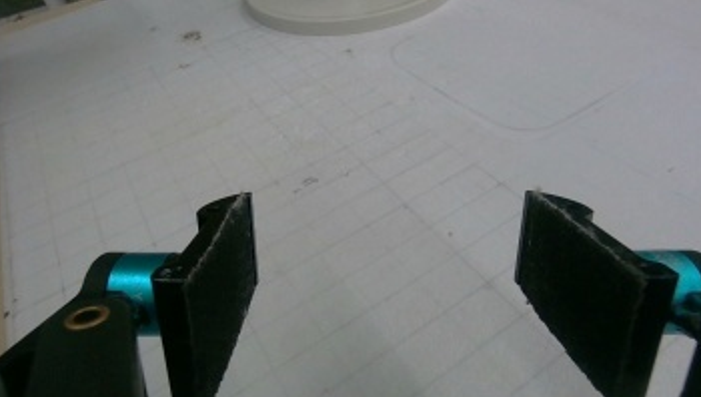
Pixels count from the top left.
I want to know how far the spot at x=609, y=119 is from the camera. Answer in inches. 9.9in
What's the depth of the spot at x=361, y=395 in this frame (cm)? 16.0cm
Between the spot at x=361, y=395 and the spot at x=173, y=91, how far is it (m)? 0.270m
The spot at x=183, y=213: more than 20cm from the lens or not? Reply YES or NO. YES
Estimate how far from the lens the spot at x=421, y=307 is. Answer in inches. 7.2in
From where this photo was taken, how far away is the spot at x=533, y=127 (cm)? 25.5cm
